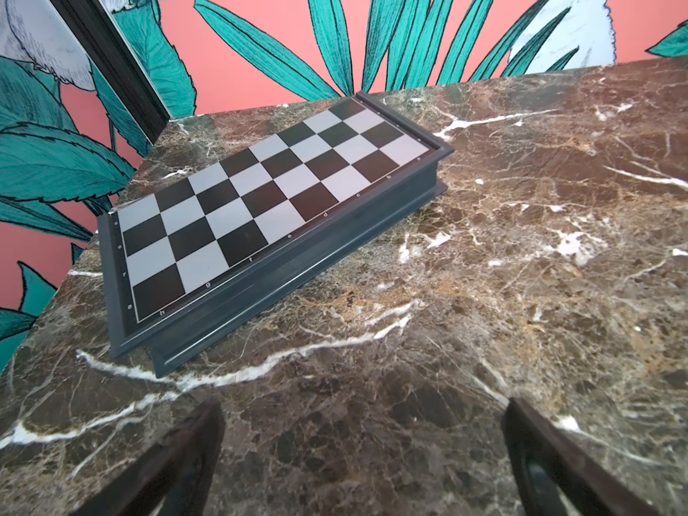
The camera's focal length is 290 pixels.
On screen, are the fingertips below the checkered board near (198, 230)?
yes
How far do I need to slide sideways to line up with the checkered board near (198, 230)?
left: 11.8 centimetres
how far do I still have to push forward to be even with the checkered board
13.1 centimetres
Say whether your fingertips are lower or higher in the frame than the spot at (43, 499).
higher
